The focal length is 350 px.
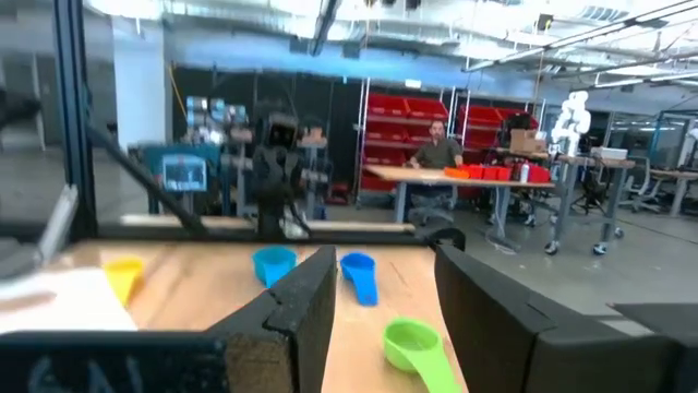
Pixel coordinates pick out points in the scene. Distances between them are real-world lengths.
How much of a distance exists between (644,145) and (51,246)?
6374 mm

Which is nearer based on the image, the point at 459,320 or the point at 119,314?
the point at 459,320

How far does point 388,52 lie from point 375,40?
240mm

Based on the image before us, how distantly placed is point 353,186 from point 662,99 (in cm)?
449.8

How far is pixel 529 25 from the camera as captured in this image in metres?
4.099

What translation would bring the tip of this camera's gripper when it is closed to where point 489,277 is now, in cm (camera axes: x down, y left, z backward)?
(-0.1, -2.1, 2.9)

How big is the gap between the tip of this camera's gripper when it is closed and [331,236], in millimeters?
678

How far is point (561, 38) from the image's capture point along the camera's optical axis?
4127mm

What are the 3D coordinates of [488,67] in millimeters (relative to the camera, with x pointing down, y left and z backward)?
(-1827, -1911, -4883)

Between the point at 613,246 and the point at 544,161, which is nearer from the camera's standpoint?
the point at 544,161

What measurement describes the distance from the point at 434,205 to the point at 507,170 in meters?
0.911

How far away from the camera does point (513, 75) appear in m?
4.935

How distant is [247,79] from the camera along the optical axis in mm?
4227

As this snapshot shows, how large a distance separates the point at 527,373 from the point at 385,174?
118.08 inches

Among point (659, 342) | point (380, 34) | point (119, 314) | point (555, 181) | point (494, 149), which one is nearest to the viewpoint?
point (659, 342)

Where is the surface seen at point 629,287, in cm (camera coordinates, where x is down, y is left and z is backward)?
(68.9, -218.3, -273.6)

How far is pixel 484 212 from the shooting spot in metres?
4.507

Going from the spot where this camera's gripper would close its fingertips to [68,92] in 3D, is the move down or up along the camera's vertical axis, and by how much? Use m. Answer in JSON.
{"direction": "up", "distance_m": 0.207}

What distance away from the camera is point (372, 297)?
21.16 inches

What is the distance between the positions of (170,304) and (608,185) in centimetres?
440.6

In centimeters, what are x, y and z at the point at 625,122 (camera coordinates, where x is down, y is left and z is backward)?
(-107.4, -387.2, -493.2)

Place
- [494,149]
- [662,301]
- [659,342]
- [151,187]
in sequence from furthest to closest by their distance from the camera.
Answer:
[494,149] > [662,301] > [151,187] > [659,342]

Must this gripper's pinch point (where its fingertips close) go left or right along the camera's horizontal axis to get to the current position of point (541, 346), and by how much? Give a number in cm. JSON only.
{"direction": "right", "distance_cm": 2.0}

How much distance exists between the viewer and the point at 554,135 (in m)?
3.028

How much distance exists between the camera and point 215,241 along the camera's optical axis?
2.397 ft

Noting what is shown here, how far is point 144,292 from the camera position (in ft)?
1.699

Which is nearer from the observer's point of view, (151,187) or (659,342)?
(659,342)
